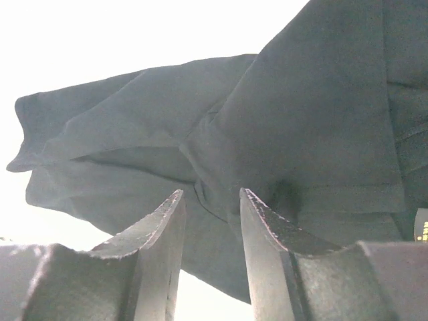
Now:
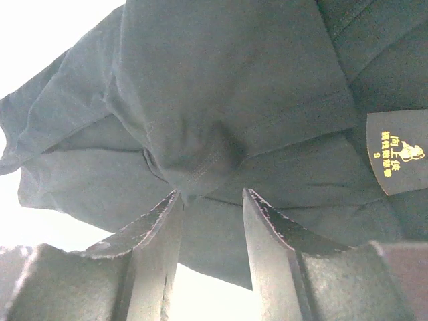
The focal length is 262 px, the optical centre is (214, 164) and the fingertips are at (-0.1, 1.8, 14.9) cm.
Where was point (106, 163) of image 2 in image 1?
[147, 185]
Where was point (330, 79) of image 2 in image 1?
[388, 172]
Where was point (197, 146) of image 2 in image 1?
[265, 198]
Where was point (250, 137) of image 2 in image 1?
[309, 197]
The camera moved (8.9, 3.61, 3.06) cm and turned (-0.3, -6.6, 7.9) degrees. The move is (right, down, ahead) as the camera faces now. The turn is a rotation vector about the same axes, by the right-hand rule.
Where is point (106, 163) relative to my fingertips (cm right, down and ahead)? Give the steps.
Match in image 1: (147, 185)
Lens distortion: small
Corrected for the turn = (147, 185) rotated by (0.3, 6.6, -7.9) degrees = (182, 190)
Disparity in x = 182 - 106 = 76 px
Pixels from centre = 182 - 214 = -32 px
Depth = (focal length * move right - pixels from centre * move ahead) / disparity = (262 * 8.9 - (-32) * 3.06) / 76 = (2331.8 - (-97.92)) / 76 = 2429.72 / 76 = 32.0 cm
Right of the camera = (x - centre x) * depth / focal length = (106 - 214) * 32.0 / 262 = -13.2 cm
Down from the camera = (y - centre y) * depth / focal length = (163 - 164) * 32.0 / 262 = -0.1 cm
From the fingertips = (right, down, depth) - fingertips = (-13.2, -0.1, 32.0) - (-0.1, 1.8, 14.9) = (-13.1, -1.9, 17.1) cm
Would the fingertips close on that exact spot? no
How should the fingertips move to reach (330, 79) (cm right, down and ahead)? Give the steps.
Match in image 1: (388, 172)
Lens distortion: small
Corrected for the turn = (388, 172) rotated by (0.3, 6.6, -7.9) degrees = (435, 143)
Disparity in x = 435 - 330 = 105 px
Pixels from centre = 435 - 214 = 221 px
Depth = (focal length * move right - pixels from centre * move ahead) / disparity = (262 * 8.9 - 221 * 3.06) / 105 = (2331.8 - 676.26) / 105 = 1655.54 / 105 = 15.8 cm
Right of the camera = (x - centre x) * depth / focal length = (330 - 214) * 15.8 / 262 = 7.0 cm
Down from the camera = (y - centre y) * depth / focal length = (79 - 164) * 15.8 / 262 = -5.1 cm
From the fingertips = (right, down, depth) - fingertips = (7.0, -5.1, 15.8) - (-0.1, 1.8, 14.9) = (7.1, -6.9, 0.9) cm
Would the fingertips close on that exact spot? no
